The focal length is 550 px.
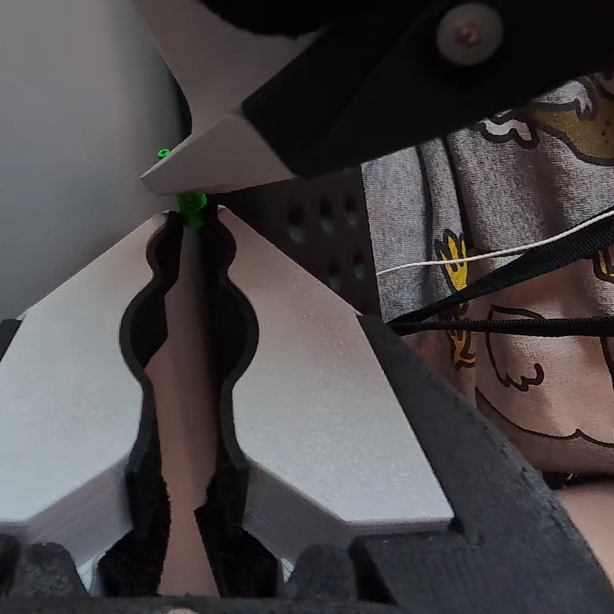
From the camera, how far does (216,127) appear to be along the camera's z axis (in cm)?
8.6

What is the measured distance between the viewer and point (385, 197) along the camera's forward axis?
28.3 centimetres

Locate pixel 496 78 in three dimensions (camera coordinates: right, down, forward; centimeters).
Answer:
(1.6, -2.1, 5.2)

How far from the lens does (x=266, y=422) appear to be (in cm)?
7.8

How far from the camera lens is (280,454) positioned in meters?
0.074

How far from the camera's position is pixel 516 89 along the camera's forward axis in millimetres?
52

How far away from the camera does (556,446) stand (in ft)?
1.074

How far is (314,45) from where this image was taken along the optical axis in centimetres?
6.8

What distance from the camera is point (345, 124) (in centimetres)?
6.6

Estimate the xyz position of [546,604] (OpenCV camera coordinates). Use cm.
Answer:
(2.3, 3.0, 6.5)

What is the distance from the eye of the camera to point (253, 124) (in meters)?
0.079
